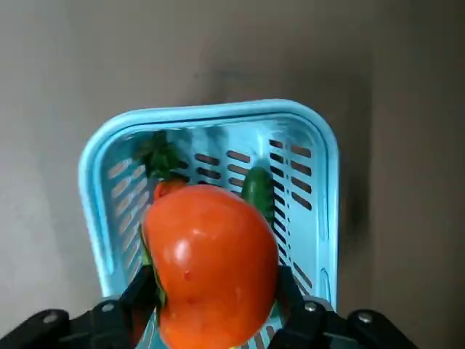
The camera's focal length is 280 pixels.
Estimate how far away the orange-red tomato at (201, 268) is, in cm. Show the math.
Actual size ≈ 5.9 cm
Endpoints: (157, 276), (277, 255)
Size in pixels = √((277 - 157)² + (276 - 255)²) = 122 px
Depth = focal length × actual size / size in pixels = 280 × 5.9 / 122 = 13.5 cm
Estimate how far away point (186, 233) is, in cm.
12.7
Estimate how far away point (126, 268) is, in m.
0.245
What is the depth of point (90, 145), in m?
0.195
